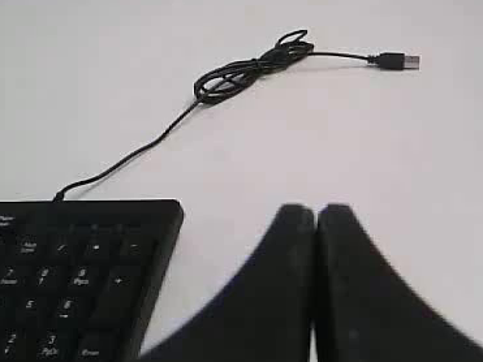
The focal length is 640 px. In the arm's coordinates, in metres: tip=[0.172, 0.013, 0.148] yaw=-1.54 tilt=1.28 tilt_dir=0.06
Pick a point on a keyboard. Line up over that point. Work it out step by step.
Keyboard: at (9, 301)
Spot straight below the gripper: below the picture
Error right in the picture ≈ -0.150 m
Error up in the picture ≈ 0.108 m
Picture right, in the arm's axes = (cos(yaw), sin(yaw)) = (cos(-1.54), sin(-1.54)) = (0.031, -1.000)
Picture up, in the arm's axes = (-sin(yaw), cos(yaw)) = (1.000, 0.031)
Move = error right × picture right + error up × picture up = -0.150 × (0.031, -1.000) + 0.108 × (1.000, 0.031) = (0.103, 0.153) m
Target = tip + move = (0.172, 0.013) + (0.103, 0.153) = (0.275, 0.166) m
Length of the move = √(0.103² + 0.153²) = 0.184 m
Lined up before the move (within 0.02 m)? 0.184 ≥ 0.02, so no
